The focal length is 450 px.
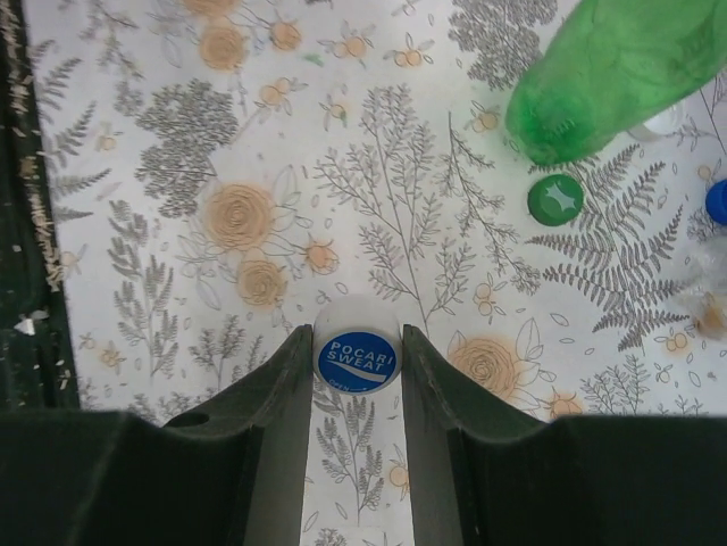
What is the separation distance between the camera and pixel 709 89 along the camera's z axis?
28.1 centimetres

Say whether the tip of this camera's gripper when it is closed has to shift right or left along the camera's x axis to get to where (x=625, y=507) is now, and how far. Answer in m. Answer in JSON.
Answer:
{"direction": "right", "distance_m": 0.019}

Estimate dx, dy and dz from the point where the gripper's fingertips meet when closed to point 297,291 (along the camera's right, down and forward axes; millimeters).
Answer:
(-38, -11, 116)

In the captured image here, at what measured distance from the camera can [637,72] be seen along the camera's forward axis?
0.559 ft

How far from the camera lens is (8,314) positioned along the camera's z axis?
264mm

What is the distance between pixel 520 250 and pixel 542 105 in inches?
3.32

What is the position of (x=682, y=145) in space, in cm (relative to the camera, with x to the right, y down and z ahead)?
(20.0, -8.4, 27.8)

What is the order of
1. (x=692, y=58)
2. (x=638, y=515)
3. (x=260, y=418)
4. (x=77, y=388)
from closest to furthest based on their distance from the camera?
(x=638, y=515) → (x=260, y=418) → (x=692, y=58) → (x=77, y=388)

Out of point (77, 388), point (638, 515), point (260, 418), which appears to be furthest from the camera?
point (77, 388)

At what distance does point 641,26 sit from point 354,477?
252 mm

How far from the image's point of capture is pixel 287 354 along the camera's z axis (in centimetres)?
11.4

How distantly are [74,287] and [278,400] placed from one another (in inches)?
9.29

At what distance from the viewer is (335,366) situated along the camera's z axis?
104 mm

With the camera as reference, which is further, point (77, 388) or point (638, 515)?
point (77, 388)

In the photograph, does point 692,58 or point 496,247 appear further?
point 496,247

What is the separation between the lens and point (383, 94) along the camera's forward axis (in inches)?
10.78

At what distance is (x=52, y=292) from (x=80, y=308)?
0.03 m

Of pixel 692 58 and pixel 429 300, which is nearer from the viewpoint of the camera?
pixel 692 58

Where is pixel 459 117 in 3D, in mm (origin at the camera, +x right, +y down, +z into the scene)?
(59, -99, 274)

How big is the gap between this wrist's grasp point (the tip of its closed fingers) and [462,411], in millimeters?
73

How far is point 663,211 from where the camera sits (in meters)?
0.27

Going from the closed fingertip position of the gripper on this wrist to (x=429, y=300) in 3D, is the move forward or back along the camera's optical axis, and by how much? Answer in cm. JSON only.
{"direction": "forward", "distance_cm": 11.8}

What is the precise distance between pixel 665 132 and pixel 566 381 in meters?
0.17

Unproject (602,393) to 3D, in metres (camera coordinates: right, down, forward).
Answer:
(0.144, 0.069, 0.266)

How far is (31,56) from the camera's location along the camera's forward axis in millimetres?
270

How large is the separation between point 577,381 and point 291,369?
0.22 meters

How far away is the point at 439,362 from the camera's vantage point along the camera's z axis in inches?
4.14
